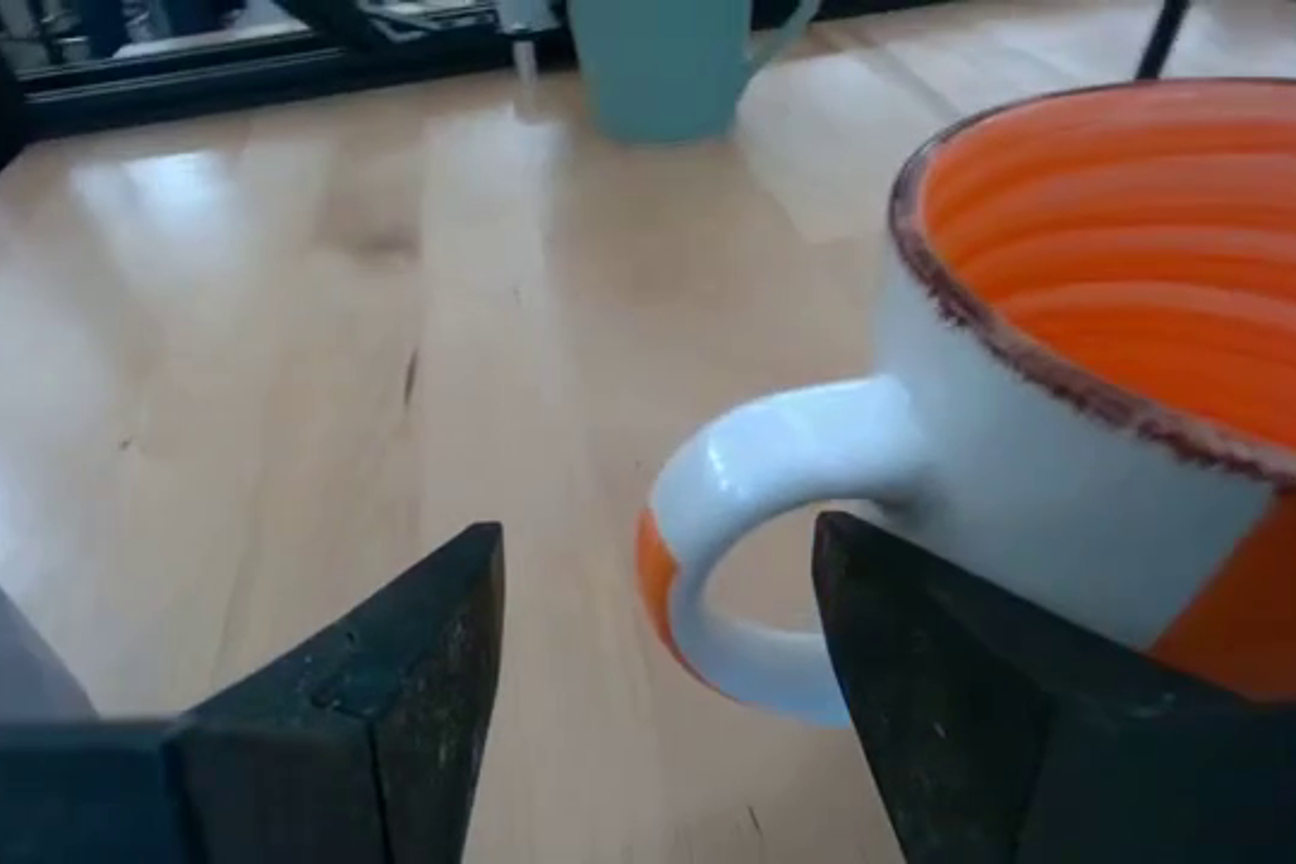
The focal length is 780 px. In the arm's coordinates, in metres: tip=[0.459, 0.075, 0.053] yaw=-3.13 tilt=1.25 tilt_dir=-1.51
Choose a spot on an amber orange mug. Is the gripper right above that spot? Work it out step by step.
Amber orange mug: at (1090, 430)
Where the gripper would land: (669, 768)
Gap right in the picture ≈ 0.037 m
Gap up in the picture ≈ -0.023 m (measured parallel to the ground, though from here the point appears above the landing spot)
Picture right, in the arm's axes = (cos(yaw), sin(yaw)) = (cos(-3.13), sin(-3.13)) = (-1.000, -0.012)
Picture up, in the arm's axes = (-sin(yaw), cos(yaw)) = (0.012, -1.000)
Move = gap right × picture right + gap up × picture up = 0.037 × (-1.000, -0.012) + (-0.023) × (0.012, -1.000) = (-0.037, 0.023) m
New position = tip + move = (0.459, 0.075) + (-0.037, 0.023) = (0.422, 0.098) m
Length of the move = √((-0.037)² + 0.023²) = 0.044 m
Lined up (within 0.02 m)? 0.044 ≥ 0.02, so no
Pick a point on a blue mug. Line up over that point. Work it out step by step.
Blue mug: at (668, 58)
Where the gripper would land: (669, 768)
Gap right in the picture ≈ 0.025 m
Gap up in the picture ≈ 0.279 m
Picture right, in the arm's axes = (cos(yaw), sin(yaw)) = (cos(-3.13), sin(-3.13)) = (-1.000, -0.012)
Picture up, in the arm's axes = (-sin(yaw), cos(yaw)) = (0.012, -1.000)
Move = gap right × picture right + gap up × picture up = 0.025 × (-1.000, -0.012) + 0.279 × (0.012, -1.000) = (-0.022, -0.279) m
New position = tip + move = (0.459, 0.075) + (-0.022, -0.279) = (0.437, -0.204) m
Length of the move = √((-0.022)² + (-0.279)²) = 0.280 m
Lined up already (within 0.02 m)? 0.280 ≥ 0.02, so no
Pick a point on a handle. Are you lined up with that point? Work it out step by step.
Handle: at (812, 445)
Where the gripper would land: (669, 768)
Gap right in the picture ≈ 0.018 m
Gap up in the picture ≈ -0.008 m (measured parallel to the ground, though from here the point appears above the landing spot)
Picture right, in the arm's axes = (cos(yaw), sin(yaw)) = (cos(-3.13), sin(-3.13)) = (-1.000, -0.012)
Picture up, in the arm's axes = (-sin(yaw), cos(yaw)) = (0.012, -1.000)
Move = gap right × picture right + gap up × picture up = 0.018 × (-1.000, -0.012) + (-0.008) × (0.012, -1.000) = (-0.018, 0.008) m
New position = tip + move = (0.459, 0.075) + (-0.018, 0.008) = (0.441, 0.083) m
Length of the move = √((-0.018)² + 0.008²) = 0.01970 m
Lined up (within 0.02 m)? 0.01970 < 0.02, so yes
